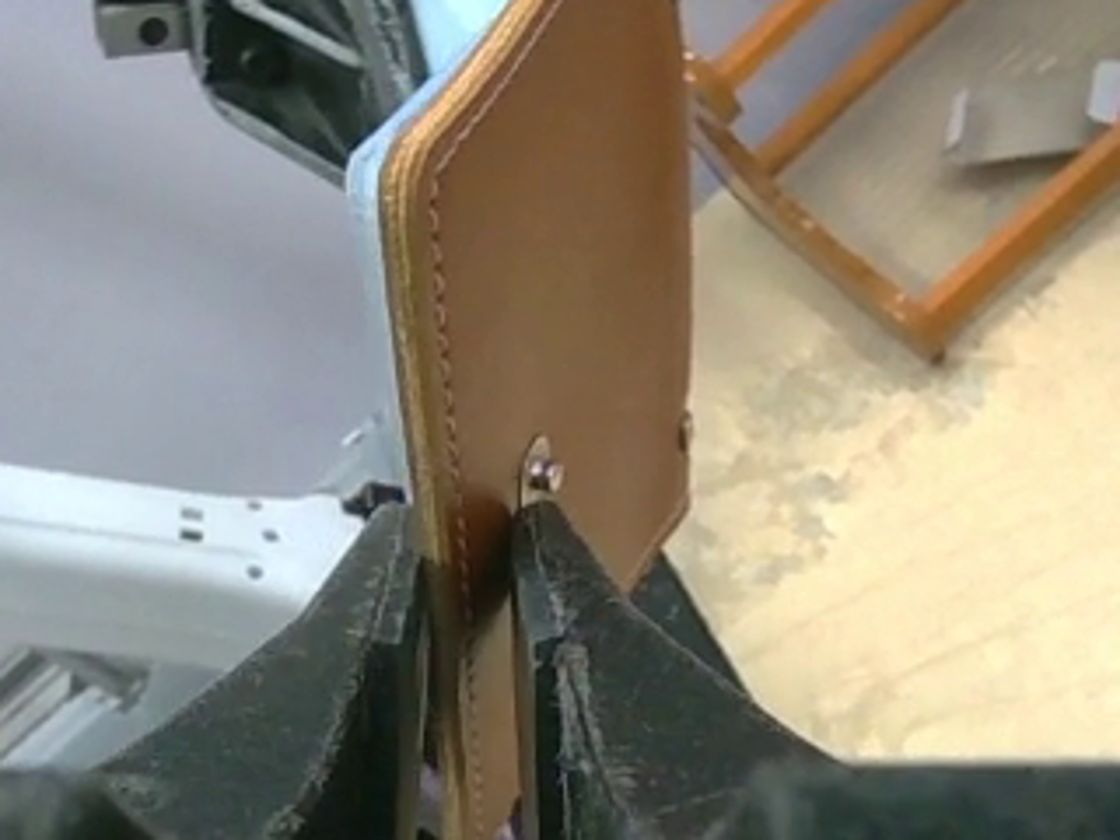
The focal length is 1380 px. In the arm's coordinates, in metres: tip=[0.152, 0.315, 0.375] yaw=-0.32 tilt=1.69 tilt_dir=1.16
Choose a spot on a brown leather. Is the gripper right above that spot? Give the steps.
Brown leather: pixel (537, 190)
Going straight down, the gripper lands: below the image
Offset right in the image ≈ 0.027 m
Offset up in the image ≈ 0.017 m
Image right, in the arm's axes = (cos(yaw), sin(yaw)) = (cos(-0.32), sin(-0.32)) = (0.949, -0.315)
Image up, in the arm's axes = (-sin(yaw), cos(yaw)) = (0.315, 0.949)
Move = offset right × image right + offset up × image up = 0.027 × (0.949, -0.315) + 0.017 × (0.315, 0.949) = (0.031, 0.008) m
Target = tip + move = (0.152, 0.315) + (0.031, 0.008) = (0.183, 0.323) m
Length of the move = √(0.031² + 0.008²) = 0.032 m
Lined up (within 0.02 m)? 0.032 ≥ 0.02, so no
